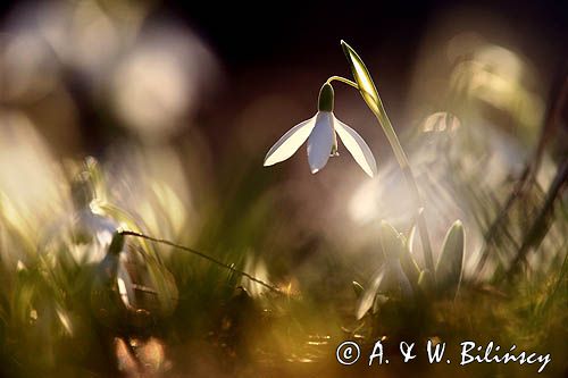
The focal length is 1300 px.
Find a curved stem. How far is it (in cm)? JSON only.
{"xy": [203, 257], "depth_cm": 44.3}
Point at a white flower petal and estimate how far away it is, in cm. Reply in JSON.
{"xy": [320, 141], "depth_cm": 42.2}
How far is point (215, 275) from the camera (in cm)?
44.0
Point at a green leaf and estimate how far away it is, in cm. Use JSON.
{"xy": [451, 260], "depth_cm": 41.9}
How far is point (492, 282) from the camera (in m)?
0.454
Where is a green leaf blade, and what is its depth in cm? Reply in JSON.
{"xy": [362, 78], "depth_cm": 43.4}
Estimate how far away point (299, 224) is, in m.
0.565
